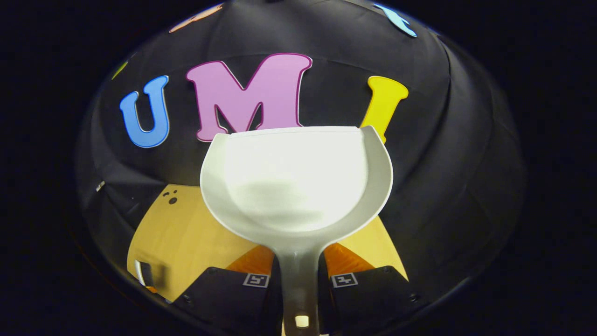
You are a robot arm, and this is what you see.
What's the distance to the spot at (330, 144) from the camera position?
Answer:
~0.179 m
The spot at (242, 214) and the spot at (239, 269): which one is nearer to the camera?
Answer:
The spot at (239, 269)
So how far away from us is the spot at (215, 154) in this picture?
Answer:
~0.166 m
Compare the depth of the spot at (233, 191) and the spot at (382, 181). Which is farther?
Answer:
The spot at (233, 191)
